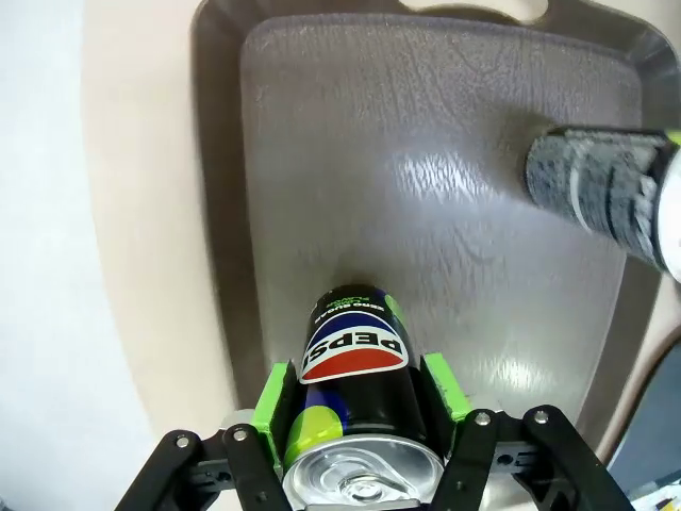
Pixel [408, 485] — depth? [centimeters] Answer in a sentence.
The camera sees pixel [408, 485] at a depth of 10.1 cm.

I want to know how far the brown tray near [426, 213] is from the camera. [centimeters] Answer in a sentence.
The brown tray near [426, 213] lies at roughly 20.9 cm from the camera.

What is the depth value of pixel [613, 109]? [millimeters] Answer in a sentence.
From the lens, pixel [613, 109] is about 183 mm away.

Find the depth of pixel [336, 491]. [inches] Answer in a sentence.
Looking through the camera, pixel [336, 491] is about 4.0 in away.

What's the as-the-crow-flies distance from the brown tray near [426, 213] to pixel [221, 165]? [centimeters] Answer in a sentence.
The direct distance between the brown tray near [426, 213] and pixel [221, 165] works out to 11.3 cm.

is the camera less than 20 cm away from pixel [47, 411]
no

